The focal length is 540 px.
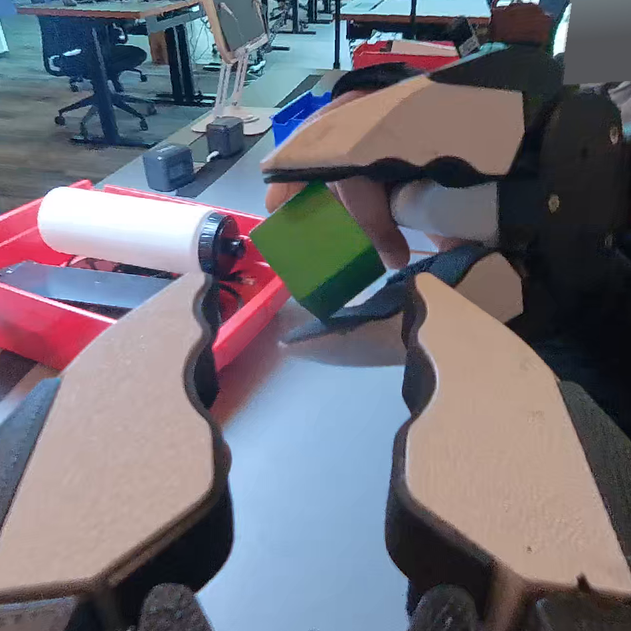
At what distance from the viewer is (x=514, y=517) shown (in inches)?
2.74

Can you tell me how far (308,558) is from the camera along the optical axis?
0.361 metres

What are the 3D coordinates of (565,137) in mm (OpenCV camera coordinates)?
(86, -62, 185)

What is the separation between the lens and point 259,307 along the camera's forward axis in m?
0.516

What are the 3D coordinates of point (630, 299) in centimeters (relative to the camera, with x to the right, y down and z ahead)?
(18.6, -1.0, 31.8)

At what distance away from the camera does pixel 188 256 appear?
1.727ft

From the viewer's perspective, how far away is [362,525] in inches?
15.00

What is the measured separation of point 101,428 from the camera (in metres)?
0.082

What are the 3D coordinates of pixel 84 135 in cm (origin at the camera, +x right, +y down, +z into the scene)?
(-149.0, -116.1, 342.3)

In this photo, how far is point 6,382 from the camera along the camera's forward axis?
1.651ft

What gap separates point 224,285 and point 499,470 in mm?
514

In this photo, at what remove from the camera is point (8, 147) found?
10.803ft

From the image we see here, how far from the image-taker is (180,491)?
7.2 cm
